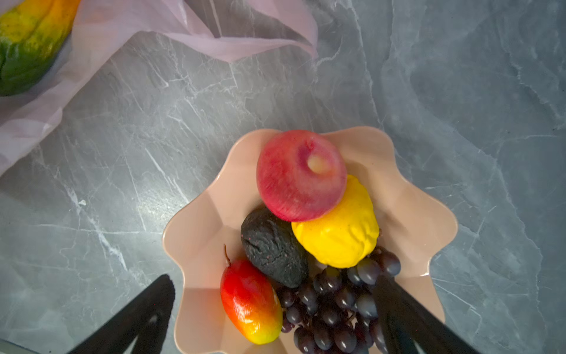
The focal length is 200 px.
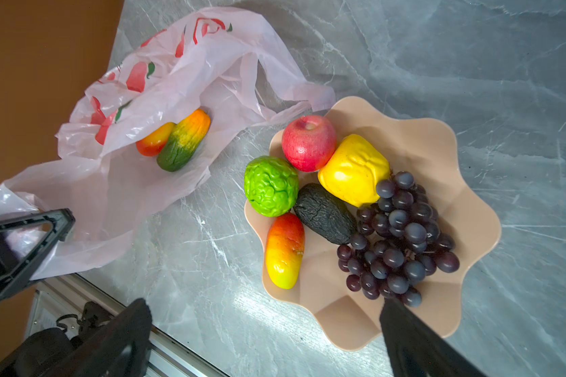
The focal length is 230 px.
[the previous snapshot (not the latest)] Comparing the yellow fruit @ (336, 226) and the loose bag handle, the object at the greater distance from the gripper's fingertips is the loose bag handle.
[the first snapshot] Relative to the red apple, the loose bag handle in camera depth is farther.
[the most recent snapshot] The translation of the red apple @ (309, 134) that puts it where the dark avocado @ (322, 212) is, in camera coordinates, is 2 cm right, 8 cm down and 3 cm forward.
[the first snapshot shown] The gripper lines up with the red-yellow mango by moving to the left.
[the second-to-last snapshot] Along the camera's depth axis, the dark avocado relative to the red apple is farther.
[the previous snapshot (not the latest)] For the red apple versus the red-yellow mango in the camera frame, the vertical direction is up.
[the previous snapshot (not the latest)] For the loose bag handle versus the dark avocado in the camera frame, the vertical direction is up.
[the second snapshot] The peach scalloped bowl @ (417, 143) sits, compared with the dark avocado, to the right in the photo.
